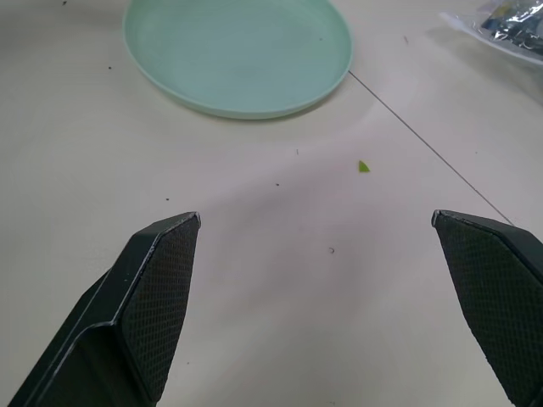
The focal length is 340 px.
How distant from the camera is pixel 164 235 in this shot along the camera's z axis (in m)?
0.074

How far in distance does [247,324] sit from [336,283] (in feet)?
0.214

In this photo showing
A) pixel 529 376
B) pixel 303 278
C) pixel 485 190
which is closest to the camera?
pixel 529 376

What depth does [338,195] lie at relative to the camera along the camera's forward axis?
0.844 ft

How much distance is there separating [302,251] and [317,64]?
191 millimetres

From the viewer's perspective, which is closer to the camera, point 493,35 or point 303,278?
point 303,278

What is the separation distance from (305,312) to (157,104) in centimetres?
19.2

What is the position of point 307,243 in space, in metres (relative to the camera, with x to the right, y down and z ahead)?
(0.028, 0.028, 0.230)

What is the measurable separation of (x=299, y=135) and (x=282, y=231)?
0.298 feet

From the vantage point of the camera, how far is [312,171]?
26.4 centimetres

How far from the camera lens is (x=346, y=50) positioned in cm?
32.6

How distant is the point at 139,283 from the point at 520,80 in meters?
0.465

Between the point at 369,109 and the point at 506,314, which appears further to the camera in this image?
the point at 369,109

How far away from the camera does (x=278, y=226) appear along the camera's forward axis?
23.3 cm

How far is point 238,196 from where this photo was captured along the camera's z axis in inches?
9.43

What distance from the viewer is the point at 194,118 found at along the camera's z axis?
0.869ft

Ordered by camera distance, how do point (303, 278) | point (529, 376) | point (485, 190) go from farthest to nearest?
point (485, 190), point (303, 278), point (529, 376)

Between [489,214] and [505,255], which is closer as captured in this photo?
[505,255]

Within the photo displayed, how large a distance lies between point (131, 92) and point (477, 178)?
0.305 metres

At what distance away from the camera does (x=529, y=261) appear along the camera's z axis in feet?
0.214

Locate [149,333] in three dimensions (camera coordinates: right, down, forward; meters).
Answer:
(-0.024, 0.026, 0.067)

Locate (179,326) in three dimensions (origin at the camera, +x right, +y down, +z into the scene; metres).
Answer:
(-0.022, 0.031, 0.083)

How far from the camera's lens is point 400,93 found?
333 mm
